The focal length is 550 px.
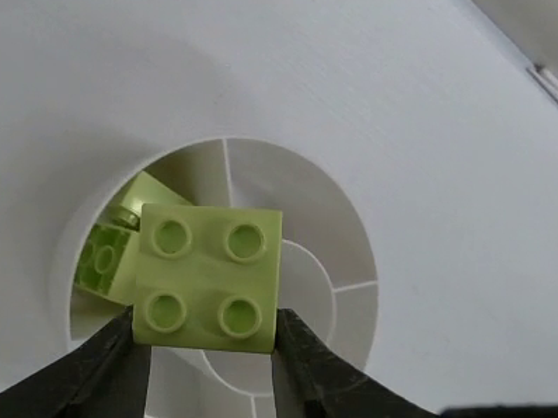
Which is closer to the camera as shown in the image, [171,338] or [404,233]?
[171,338]

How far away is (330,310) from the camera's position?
22.6 centimetres

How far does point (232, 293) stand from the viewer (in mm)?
125

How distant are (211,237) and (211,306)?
0.016m

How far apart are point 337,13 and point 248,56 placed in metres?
0.075

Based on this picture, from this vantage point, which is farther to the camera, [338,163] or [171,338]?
[338,163]

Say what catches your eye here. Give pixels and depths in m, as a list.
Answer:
- square yellow-green brick [208, 277]: 0.126 m
- white cup [327, 230]: 0.263 m

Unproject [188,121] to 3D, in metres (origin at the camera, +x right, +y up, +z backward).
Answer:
(-0.053, 0.051, -0.322)

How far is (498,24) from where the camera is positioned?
0.468 meters

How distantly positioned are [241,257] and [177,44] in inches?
8.86

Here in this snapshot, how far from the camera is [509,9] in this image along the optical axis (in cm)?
45.7

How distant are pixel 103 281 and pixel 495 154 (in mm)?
338

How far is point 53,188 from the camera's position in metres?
0.282

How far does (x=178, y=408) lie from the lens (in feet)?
0.939

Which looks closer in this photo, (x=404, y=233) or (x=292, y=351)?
(x=292, y=351)

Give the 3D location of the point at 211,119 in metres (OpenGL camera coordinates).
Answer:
(-0.041, 0.052, -0.329)

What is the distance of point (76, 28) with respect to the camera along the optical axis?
0.292 metres

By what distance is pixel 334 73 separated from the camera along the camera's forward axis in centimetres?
37.5
